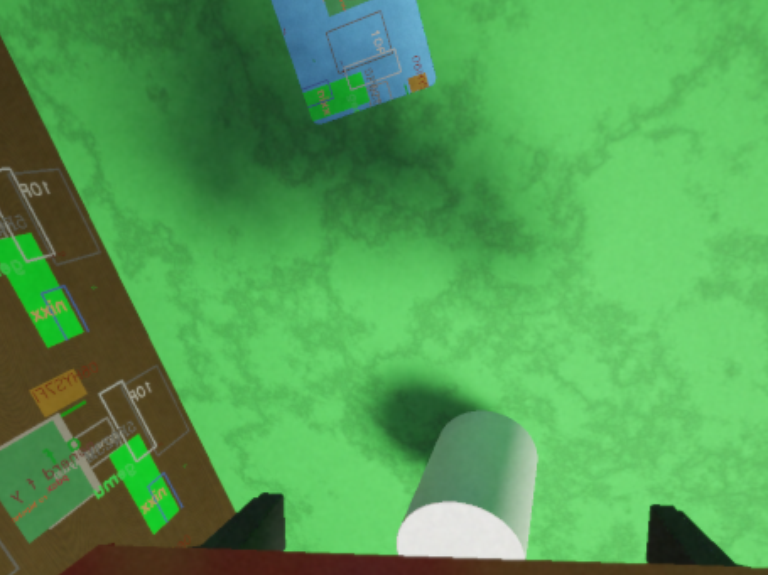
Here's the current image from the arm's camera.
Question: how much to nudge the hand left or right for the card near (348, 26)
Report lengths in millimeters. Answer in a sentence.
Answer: With respect to the gripper tips, the lateral displacement of the card near (348, 26) is 45 millimeters to the left.

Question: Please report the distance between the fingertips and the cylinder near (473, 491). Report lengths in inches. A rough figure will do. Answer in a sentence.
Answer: Right now, the cylinder near (473, 491) is 3 inches from the gripper tips.

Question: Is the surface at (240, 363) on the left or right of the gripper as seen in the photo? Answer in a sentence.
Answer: With the gripper as reference, the surface at (240, 363) sits to the left.

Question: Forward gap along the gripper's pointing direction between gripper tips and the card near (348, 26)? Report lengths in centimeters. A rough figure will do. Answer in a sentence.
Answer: Counting only the direction the gripper points, the card near (348, 26) is ahead of the jaw tips by 9 centimeters.

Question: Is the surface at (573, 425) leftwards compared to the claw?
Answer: No.

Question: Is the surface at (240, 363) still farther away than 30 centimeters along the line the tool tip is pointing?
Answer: No.

